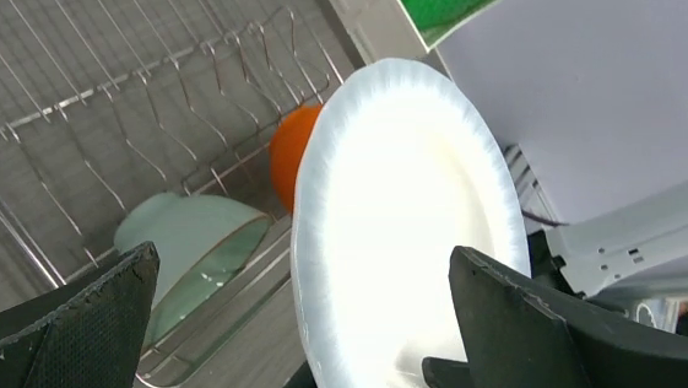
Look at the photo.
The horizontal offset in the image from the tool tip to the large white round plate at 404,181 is 4.9 cm to the right.
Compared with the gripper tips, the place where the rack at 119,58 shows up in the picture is higher.
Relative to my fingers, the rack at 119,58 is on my left.
